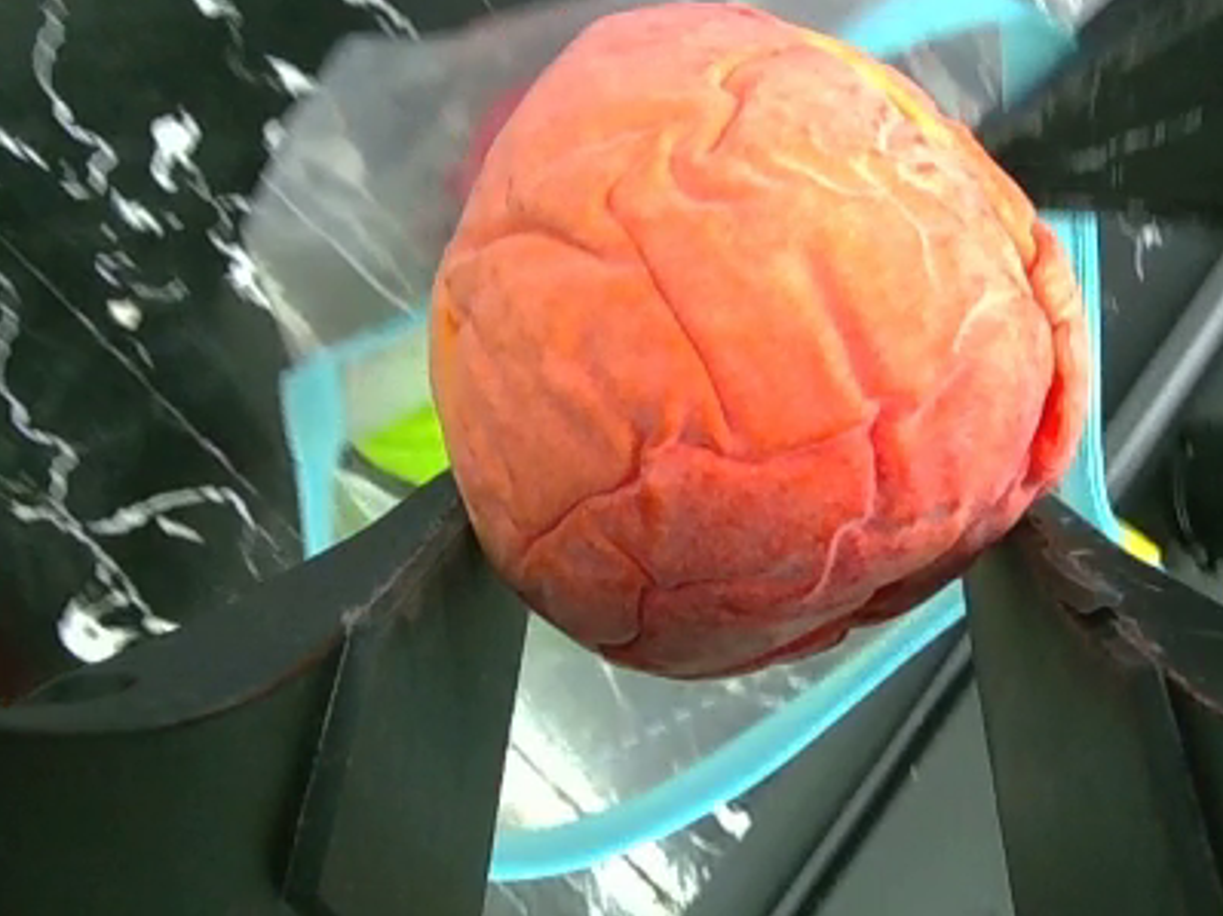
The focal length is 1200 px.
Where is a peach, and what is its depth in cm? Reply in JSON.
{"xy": [758, 338], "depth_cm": 9.5}
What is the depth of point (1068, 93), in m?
0.178
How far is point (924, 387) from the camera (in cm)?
9.7
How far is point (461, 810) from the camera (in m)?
0.109
